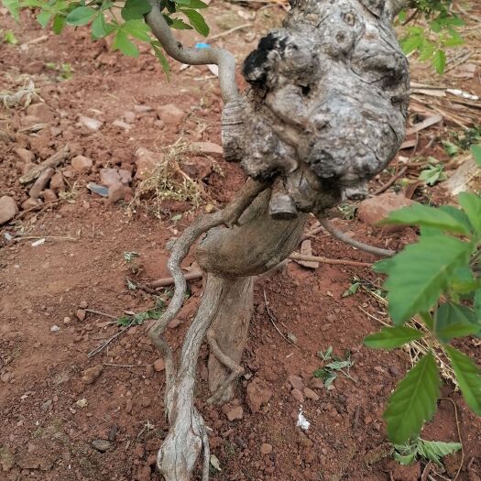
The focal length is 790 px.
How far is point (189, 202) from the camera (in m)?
1.56
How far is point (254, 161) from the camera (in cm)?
81.1
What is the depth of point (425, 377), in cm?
72.1
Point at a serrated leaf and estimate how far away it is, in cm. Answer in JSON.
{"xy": [413, 400], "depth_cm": 72.3}
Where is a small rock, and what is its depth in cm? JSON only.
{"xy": [382, 209], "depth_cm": 147.6}
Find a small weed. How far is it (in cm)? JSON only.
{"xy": [424, 451], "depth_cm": 112.3}
